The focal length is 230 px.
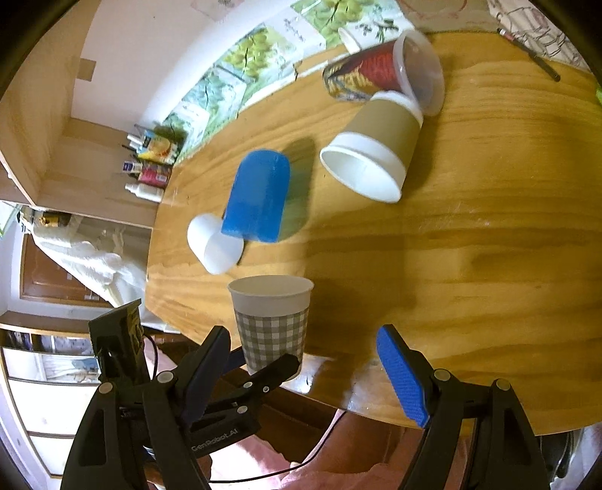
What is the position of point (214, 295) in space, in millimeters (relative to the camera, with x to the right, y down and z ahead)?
(-140, 45, 340)

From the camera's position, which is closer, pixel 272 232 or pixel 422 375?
pixel 422 375

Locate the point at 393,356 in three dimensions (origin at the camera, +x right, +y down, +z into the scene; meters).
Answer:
(0.039, 0.040, 0.093)

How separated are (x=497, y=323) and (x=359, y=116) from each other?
19.4 centimetres

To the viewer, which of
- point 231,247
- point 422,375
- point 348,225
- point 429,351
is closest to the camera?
point 422,375

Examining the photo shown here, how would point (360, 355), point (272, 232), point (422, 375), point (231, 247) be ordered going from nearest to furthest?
point (422, 375) < point (360, 355) < point (272, 232) < point (231, 247)

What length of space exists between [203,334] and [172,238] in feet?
0.88

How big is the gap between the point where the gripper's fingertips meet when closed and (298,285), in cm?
6.1

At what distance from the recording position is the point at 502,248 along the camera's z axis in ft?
0.42

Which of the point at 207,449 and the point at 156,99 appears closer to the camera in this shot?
the point at 207,449

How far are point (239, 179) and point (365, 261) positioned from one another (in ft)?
0.52

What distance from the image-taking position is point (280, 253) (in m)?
0.26

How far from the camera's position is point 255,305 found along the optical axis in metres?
0.17

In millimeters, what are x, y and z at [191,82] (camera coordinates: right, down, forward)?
(-258, -420, 358)

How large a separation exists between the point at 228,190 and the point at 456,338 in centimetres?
36.4

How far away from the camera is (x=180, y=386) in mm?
67

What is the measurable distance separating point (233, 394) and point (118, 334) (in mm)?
86

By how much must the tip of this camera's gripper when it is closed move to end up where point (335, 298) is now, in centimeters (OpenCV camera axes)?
(2.8, -0.6, 8.6)

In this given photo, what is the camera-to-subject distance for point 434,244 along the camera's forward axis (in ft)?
0.54

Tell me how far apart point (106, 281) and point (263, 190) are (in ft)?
2.46

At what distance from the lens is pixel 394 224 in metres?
0.19

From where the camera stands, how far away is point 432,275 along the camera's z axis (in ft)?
0.54

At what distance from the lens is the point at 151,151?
50.8cm

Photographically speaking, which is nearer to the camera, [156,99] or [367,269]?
[367,269]

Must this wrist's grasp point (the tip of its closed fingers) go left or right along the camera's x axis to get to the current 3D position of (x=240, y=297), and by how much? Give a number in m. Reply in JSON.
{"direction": "left", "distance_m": 0.050}

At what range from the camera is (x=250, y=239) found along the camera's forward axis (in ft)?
0.89

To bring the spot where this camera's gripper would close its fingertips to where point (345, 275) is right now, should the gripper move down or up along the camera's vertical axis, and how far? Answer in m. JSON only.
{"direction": "up", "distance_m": 0.028}
